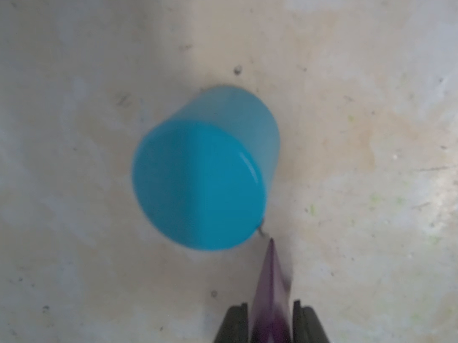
How far is the purple wedge at pixel (272, 280) from where the picture was taken? Roughly is fine. Tell me briefly. -> Approximately 0.09 m.
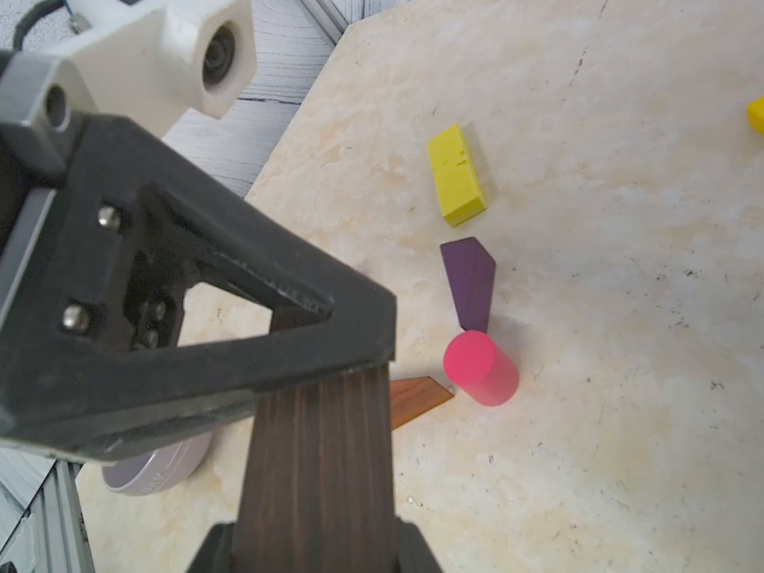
How far is the purple wedge from where the picture was taken? Roughly is fine. Tell me briefly. -> Approximately 0.27 m.
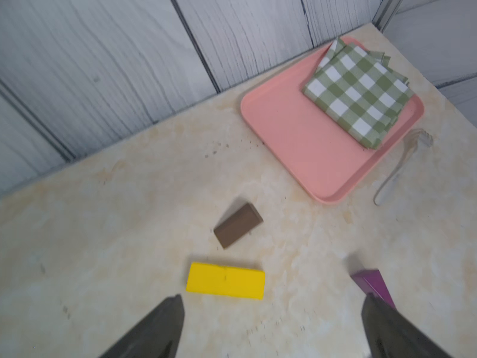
How far is the brown wedge from where the picture was taken? Roughly is fine. Tell me briefly. -> Approximately 0.26 m.
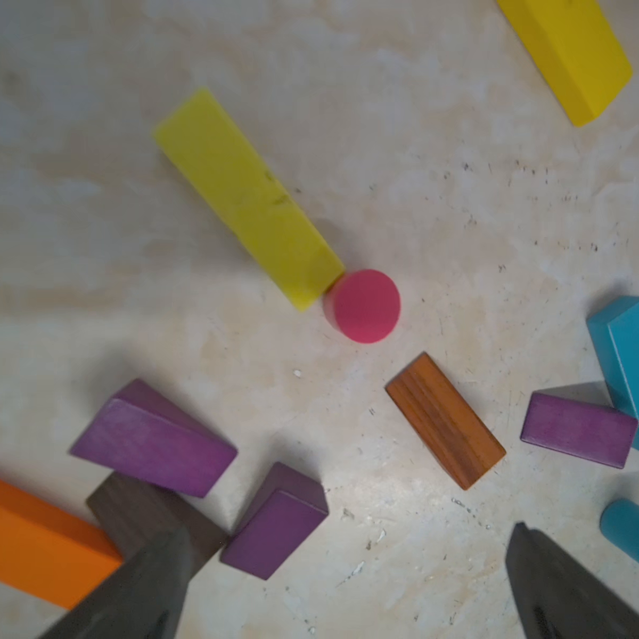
How far is the dark brown wedge from where the picture was taken? Roughly is fine. Tell me briefly. -> Approximately 0.17 m.
